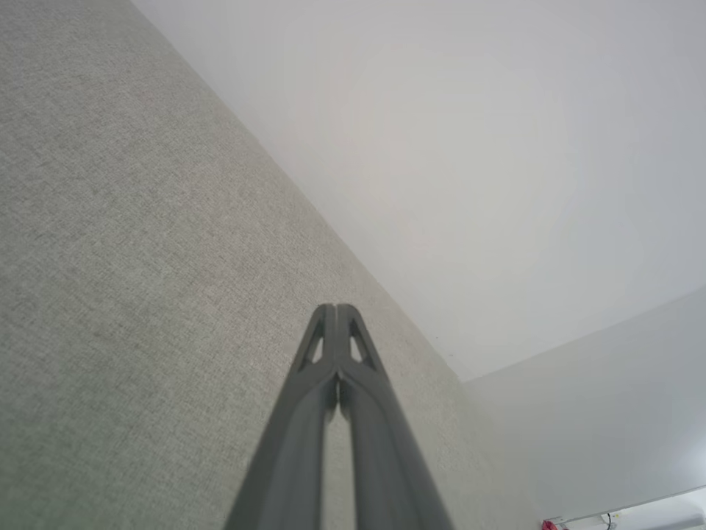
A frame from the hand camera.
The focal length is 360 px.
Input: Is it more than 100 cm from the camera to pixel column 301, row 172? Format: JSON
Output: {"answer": false}
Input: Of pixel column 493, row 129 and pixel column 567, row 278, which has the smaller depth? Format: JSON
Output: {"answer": "pixel column 493, row 129"}
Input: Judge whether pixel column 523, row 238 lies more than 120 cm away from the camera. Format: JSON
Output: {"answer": false}
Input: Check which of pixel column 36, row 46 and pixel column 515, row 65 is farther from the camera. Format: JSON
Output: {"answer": "pixel column 515, row 65"}
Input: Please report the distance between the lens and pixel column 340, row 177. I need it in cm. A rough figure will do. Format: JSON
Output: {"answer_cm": 60}
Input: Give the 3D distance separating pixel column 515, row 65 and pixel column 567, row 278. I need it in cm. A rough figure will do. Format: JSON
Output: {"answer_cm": 41}
